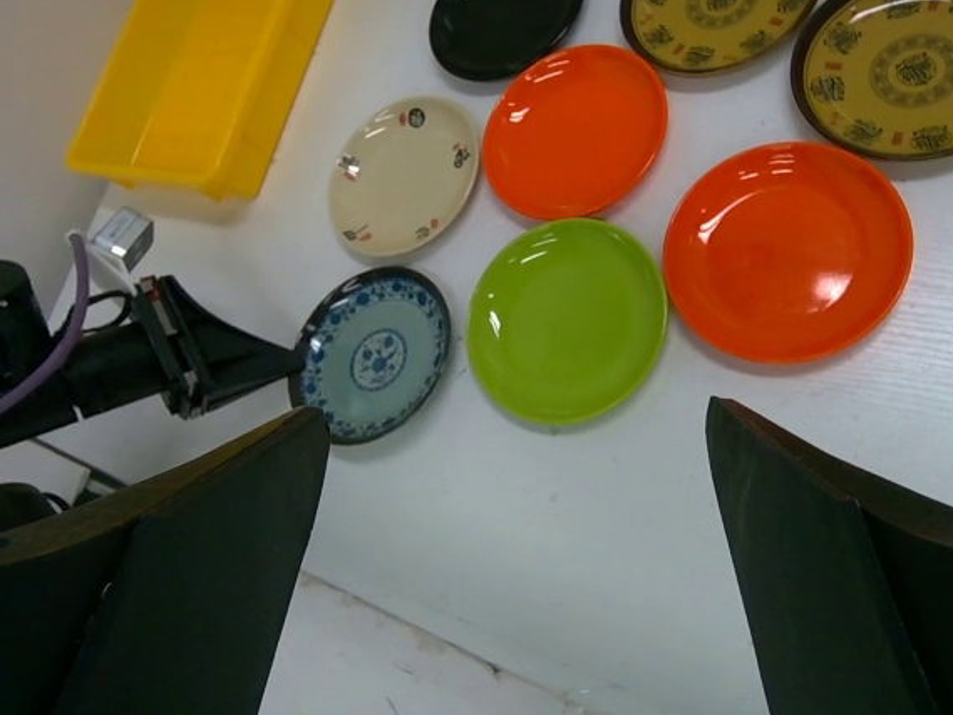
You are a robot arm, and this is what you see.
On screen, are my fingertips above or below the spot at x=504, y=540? Above
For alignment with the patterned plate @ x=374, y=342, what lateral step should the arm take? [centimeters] 12.7 centimeters left
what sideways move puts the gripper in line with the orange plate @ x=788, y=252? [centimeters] 16.7 centimeters right
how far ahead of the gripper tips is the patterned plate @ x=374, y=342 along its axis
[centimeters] 25.8 centimeters
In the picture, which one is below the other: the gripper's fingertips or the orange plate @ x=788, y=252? The gripper's fingertips
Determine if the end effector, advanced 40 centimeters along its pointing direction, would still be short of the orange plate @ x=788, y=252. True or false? False
